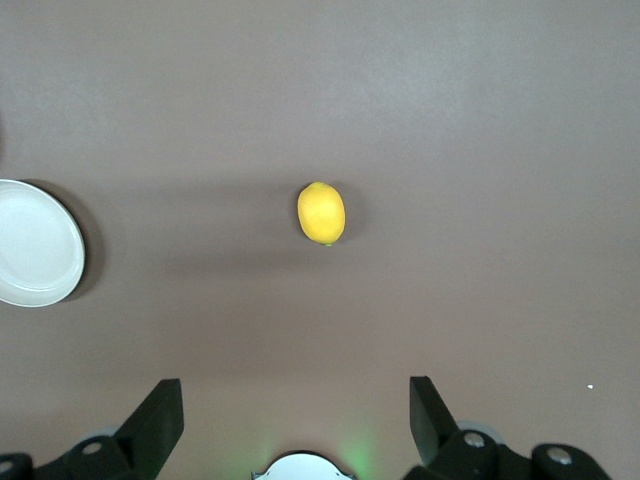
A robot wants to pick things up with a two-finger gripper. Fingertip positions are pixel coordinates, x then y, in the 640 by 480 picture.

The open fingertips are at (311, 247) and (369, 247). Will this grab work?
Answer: No

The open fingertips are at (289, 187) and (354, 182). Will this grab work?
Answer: No

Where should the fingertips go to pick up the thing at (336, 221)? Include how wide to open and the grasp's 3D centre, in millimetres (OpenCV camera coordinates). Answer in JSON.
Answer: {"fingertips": [[292, 214], [352, 213]], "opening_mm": 83, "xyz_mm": [0, -38, 538]}

